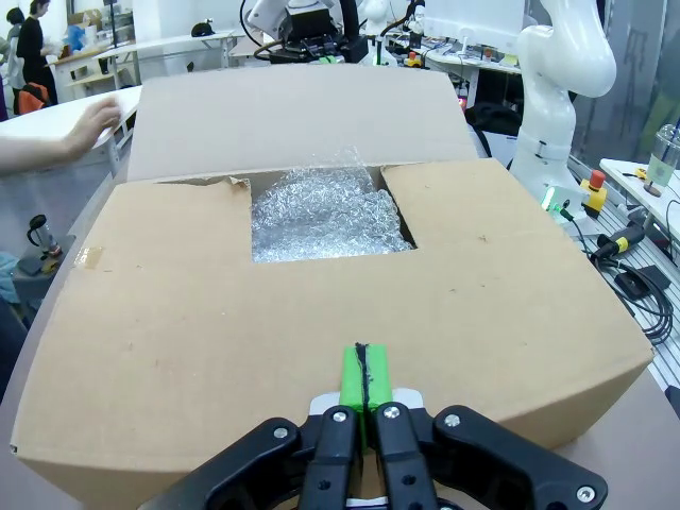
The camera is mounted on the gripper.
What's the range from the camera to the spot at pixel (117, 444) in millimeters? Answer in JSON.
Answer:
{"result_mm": 129}
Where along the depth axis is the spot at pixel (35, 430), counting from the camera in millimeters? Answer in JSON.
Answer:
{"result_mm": 124}
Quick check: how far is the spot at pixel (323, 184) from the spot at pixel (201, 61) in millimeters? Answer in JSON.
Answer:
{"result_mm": 3687}
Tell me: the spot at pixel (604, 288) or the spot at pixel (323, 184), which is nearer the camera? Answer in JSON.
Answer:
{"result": "spot at pixel (604, 288)"}
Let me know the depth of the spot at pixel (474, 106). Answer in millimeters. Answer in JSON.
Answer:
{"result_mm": 1953}
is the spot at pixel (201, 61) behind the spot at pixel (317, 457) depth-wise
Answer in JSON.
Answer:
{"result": true}
